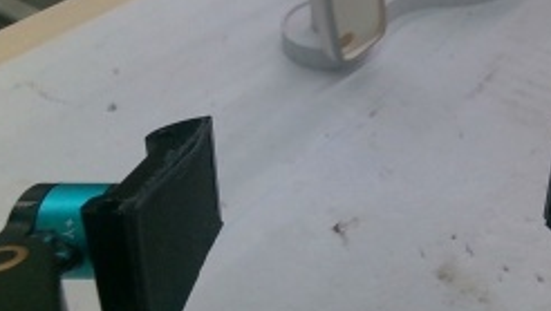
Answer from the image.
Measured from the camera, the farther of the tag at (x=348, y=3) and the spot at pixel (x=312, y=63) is the spot at pixel (x=312, y=63).
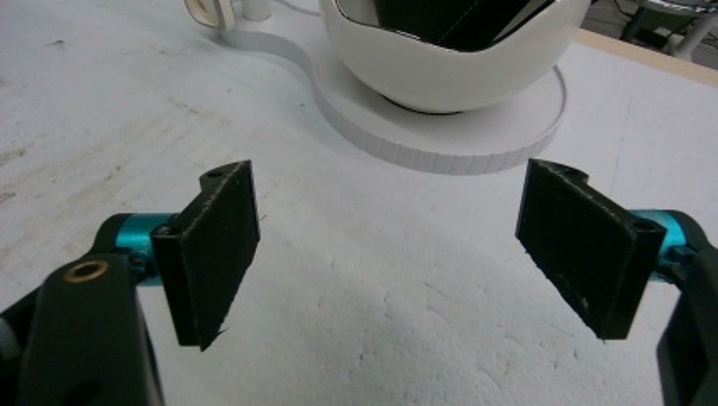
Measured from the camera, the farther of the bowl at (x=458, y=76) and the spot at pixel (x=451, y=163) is the spot at pixel (x=451, y=163).
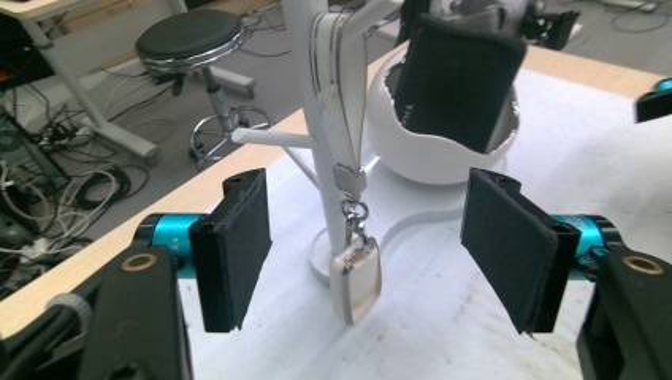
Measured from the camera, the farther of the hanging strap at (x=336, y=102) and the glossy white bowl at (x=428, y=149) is the glossy white bowl.
